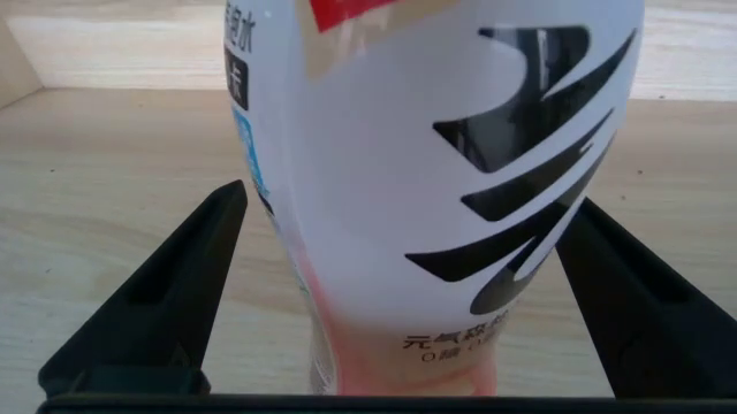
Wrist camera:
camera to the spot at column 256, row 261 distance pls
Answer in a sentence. The distance from the camera to the spot at column 256, row 261 is 20.9 cm.
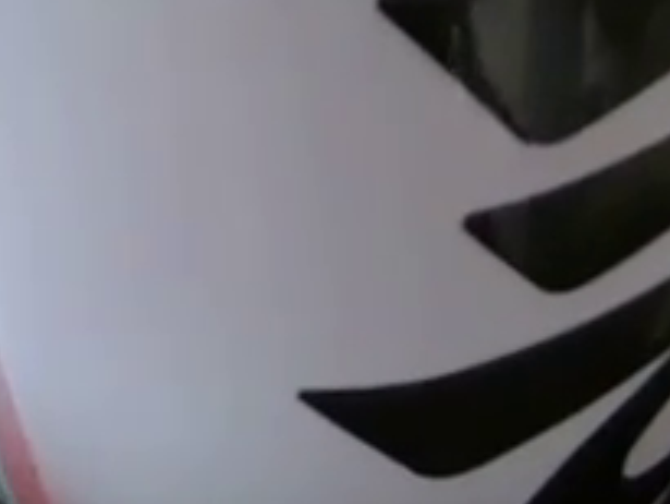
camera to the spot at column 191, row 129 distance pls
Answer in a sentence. The distance from the camera to the spot at column 191, row 129 is 5.3 cm.
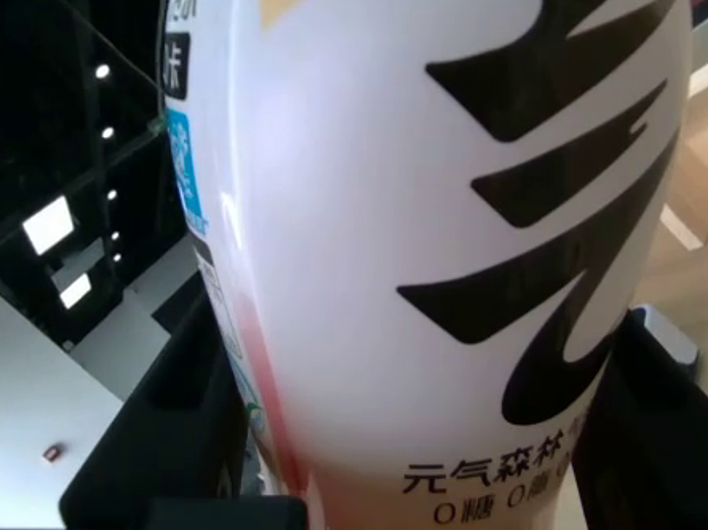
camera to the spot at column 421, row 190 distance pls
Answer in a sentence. The distance from the camera to the spot at column 421, row 190 is 5.5 cm.
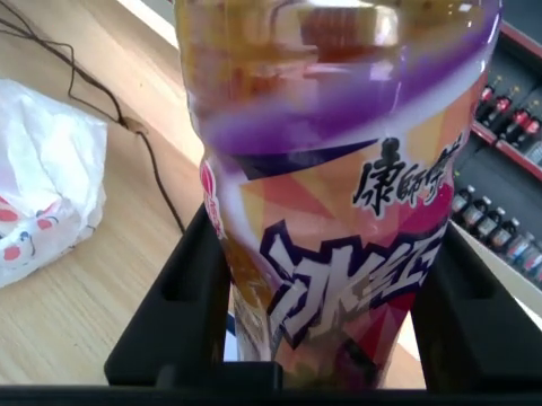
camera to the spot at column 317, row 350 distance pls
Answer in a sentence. The distance from the camera to the spot at column 317, row 350 is 9.4 cm.
